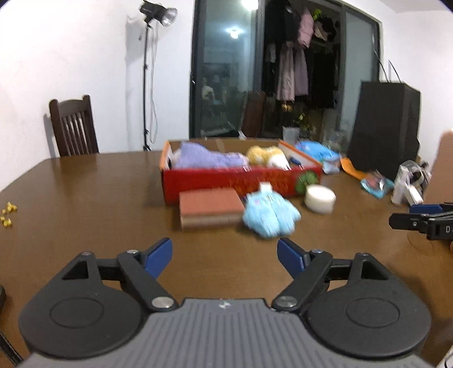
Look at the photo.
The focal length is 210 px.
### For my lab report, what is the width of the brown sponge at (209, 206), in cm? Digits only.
9.8

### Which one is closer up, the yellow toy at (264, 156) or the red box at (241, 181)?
red box

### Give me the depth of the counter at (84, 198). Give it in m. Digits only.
0.376

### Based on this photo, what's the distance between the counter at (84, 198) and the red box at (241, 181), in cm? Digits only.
32.6

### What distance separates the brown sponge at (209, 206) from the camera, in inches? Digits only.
12.7

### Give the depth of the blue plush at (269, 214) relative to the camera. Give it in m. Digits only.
0.311

